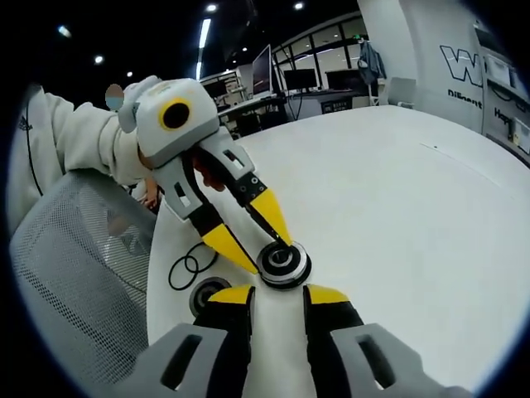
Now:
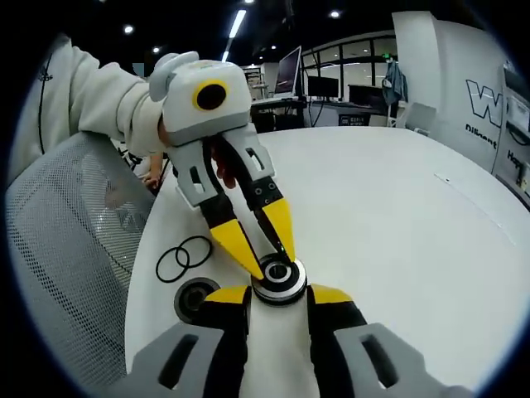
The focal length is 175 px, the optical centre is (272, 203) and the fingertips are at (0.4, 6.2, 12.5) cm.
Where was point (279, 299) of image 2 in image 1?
[286, 281]
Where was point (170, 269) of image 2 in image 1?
[181, 277]
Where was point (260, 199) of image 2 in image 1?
[246, 195]
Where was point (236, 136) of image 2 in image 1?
[211, 142]
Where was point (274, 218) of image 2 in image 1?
[263, 210]
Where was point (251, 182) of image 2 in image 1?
[235, 181]
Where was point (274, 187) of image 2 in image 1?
[257, 181]
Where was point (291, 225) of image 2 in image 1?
[281, 213]
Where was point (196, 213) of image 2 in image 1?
[188, 225]
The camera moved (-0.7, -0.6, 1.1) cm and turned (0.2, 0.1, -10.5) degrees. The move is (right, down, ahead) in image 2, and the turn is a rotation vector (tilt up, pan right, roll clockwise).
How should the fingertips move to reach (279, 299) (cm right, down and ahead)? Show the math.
In image 1: (286, 281)
Lens distortion: too large to triangulate
Depth by eye ≈ 11.0 cm
Right of the camera ≈ 0.6 cm
Down from the camera ≈ 6.7 cm
Offset = (right, down, depth) − fingertips = (0.6, 6.7, 11.0) − (0.4, 6.2, 12.5) = (0.2, 0.5, -1.5) cm
If I closed now, would that point be between the fingertips? yes
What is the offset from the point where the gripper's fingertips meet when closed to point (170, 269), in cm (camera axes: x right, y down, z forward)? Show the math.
In image 1: (181, 277)
Lens distortion: too large to triangulate
Depth by eye ≈ 14.9 cm
Right of the camera ≈ -10.5 cm
Down from the camera ≈ 6.7 cm
Offset = (right, down, depth) − fingertips = (-10.5, 6.7, 14.9) − (0.4, 6.2, 12.5) = (-10.9, 0.5, 2.4) cm
If I closed now, would that point be between the fingertips? no
